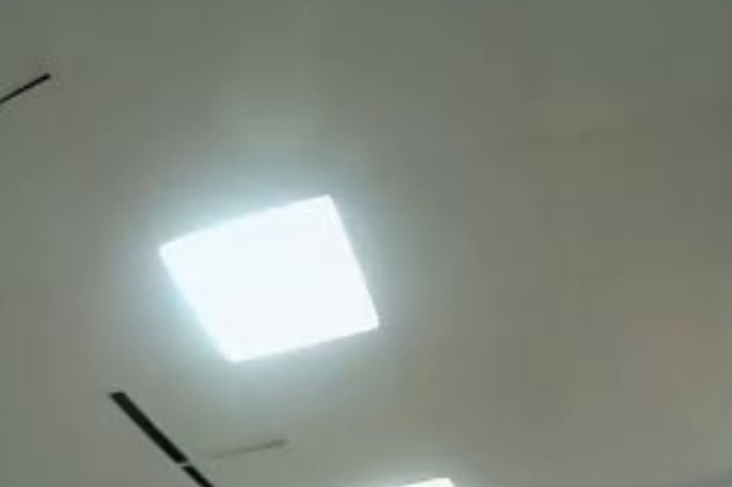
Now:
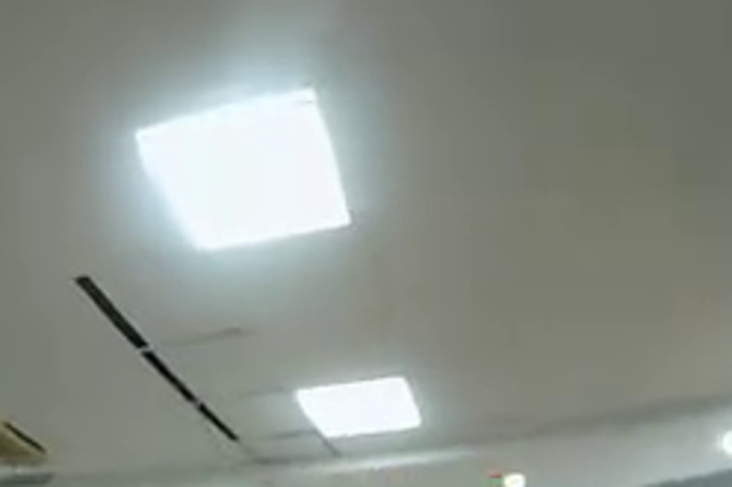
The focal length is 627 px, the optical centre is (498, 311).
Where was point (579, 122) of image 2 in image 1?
[594, 204]
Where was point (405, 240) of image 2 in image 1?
[435, 340]
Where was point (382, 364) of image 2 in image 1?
[423, 467]
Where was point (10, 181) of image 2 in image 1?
[37, 300]
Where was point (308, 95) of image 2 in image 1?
[323, 200]
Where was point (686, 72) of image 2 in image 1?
[692, 141]
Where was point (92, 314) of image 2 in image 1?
[129, 429]
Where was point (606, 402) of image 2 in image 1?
[652, 483]
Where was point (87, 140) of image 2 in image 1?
[110, 257]
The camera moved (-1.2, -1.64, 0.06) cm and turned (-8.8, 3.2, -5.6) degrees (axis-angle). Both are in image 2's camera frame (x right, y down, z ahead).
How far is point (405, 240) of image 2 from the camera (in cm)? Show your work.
Same point in image 1: (435, 340)
Lens distortion: small
With the camera's turn undone = (435, 340) rotated by (8.8, -3.2, 5.6) degrees = (401, 235)
Disparity in y = 235 - 240 = -5 px, too small to triangulate
Depth ~ 231.6 cm
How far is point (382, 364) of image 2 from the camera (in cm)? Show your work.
Same point in image 1: (423, 467)
Lens distortion: small
With the camera's turn undone = (423, 467) rotated by (8.8, -3.2, 5.6) degrees = (379, 359)
Disparity in y = 359 - 364 = -5 px, too small to triangulate
Depth ~ 305.0 cm
